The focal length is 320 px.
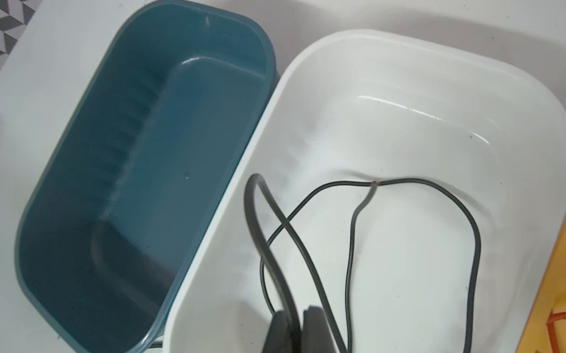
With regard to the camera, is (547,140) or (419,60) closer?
(547,140)

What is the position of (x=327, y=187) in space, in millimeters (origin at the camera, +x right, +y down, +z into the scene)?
(35, 7, 244)

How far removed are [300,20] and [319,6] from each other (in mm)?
22

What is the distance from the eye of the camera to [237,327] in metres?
0.242

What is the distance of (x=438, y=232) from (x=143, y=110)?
0.919 feet

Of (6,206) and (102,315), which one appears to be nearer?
(102,315)

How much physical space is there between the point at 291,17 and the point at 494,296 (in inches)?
10.53

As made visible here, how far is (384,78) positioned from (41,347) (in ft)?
1.263

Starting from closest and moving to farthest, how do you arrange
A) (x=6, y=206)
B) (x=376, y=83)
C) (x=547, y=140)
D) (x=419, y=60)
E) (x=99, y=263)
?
(x=547, y=140) → (x=419, y=60) → (x=376, y=83) → (x=99, y=263) → (x=6, y=206)

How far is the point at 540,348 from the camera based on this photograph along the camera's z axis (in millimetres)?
187

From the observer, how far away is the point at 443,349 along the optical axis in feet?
0.665

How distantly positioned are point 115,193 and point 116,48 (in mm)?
130

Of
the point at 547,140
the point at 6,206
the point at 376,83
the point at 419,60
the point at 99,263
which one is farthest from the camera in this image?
the point at 6,206

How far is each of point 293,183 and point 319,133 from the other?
0.043 metres

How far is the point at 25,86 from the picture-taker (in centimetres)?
40.7

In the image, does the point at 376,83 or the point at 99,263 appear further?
the point at 99,263

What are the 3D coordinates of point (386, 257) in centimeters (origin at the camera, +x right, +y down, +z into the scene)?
(7.2, 5.2, 22.6)

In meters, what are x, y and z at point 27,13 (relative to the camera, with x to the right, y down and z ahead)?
(-0.392, -0.236, 0.468)

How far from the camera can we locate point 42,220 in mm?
278

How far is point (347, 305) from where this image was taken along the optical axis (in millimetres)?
228

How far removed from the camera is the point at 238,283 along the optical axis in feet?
0.801

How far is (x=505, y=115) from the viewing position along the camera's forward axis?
0.638ft

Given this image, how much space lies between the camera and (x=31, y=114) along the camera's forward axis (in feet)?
1.278
